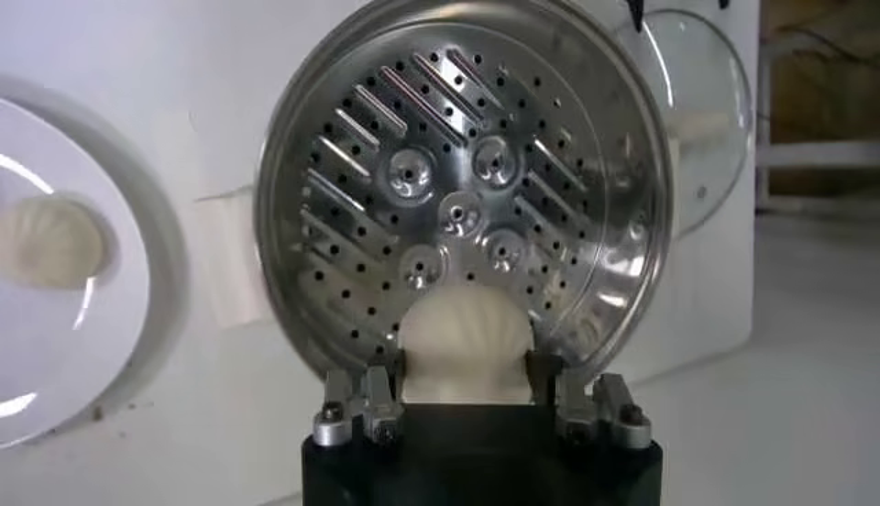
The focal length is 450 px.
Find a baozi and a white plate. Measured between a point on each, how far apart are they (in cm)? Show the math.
Baozi: pixel (50, 233), depth ≈ 39.5 cm
White plate: pixel (69, 330), depth ≈ 41.3 cm
Offset in the image plane ≈ 8.9 cm
Depth offset = 41.3 - 39.5 = 1.8 cm
Distance = sqrt(offset in the image plane^2 + depth offset^2) = sqrt(8.9^2 + 1.8^2) = 9.1 cm
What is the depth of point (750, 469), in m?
0.46
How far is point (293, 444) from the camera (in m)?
0.50
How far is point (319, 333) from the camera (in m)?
0.34
